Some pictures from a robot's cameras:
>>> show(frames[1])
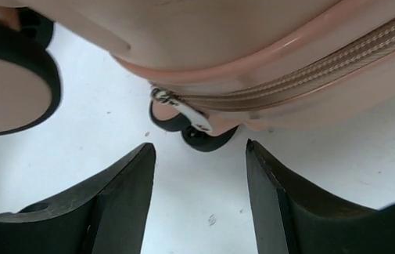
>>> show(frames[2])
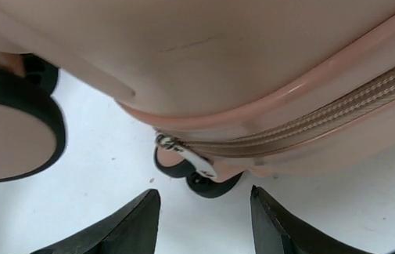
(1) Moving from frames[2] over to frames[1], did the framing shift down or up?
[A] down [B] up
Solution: [A] down
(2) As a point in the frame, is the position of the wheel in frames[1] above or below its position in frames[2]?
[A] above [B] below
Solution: [A] above
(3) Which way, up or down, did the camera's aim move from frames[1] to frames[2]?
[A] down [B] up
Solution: [B] up
